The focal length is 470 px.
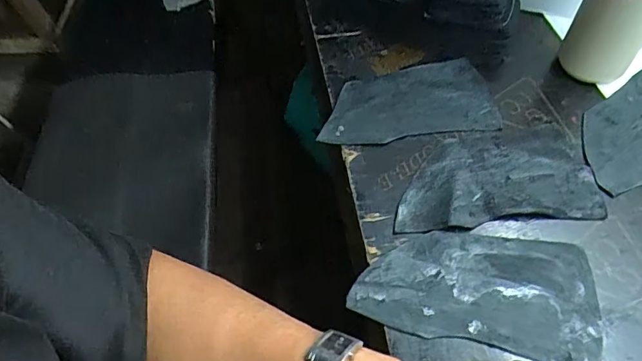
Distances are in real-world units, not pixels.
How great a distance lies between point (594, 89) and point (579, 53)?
0.038m

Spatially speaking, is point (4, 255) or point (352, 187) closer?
point (4, 255)

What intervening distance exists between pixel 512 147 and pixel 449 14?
0.437 feet

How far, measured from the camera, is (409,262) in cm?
35.4

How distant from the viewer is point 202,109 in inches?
32.96

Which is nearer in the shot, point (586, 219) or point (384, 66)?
point (586, 219)

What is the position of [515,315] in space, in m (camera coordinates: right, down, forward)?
(0.139, 0.096, 0.333)

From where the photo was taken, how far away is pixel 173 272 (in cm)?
32.3

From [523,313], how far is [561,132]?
17.6 centimetres

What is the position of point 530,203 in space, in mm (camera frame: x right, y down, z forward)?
(169, 18, 377)

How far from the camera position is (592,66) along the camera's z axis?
442 millimetres

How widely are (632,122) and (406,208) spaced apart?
22.9 cm

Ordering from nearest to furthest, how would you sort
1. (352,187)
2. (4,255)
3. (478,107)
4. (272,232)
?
(4,255)
(352,187)
(478,107)
(272,232)

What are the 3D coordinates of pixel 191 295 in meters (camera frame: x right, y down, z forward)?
(-0.085, 0.075, 0.304)

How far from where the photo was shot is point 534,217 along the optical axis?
37.2 cm

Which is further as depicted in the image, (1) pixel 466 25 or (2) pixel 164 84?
(2) pixel 164 84

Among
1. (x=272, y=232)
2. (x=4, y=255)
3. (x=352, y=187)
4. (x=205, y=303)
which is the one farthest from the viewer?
(x=272, y=232)

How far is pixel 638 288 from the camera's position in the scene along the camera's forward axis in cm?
34.3

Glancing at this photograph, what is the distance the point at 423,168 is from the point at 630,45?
0.738 feet

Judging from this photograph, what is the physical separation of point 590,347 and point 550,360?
0.030 metres

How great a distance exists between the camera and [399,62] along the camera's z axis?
461 mm

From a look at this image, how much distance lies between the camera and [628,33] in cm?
41.8

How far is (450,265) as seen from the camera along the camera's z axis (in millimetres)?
353
